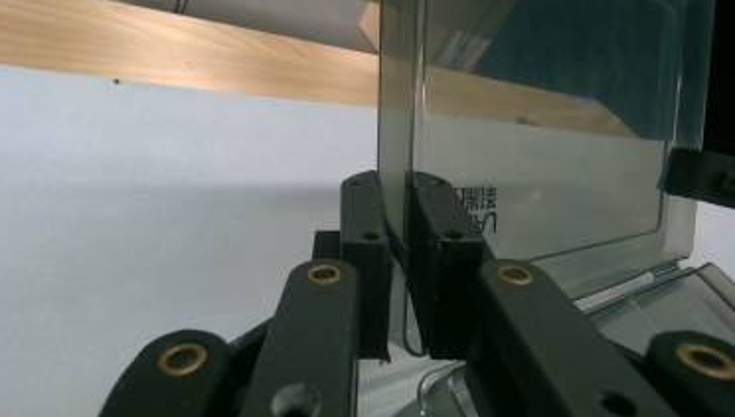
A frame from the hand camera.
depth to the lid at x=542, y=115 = 17.3 cm.
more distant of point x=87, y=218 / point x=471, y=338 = Point x=87, y=218.
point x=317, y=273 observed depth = 7.4 cm.
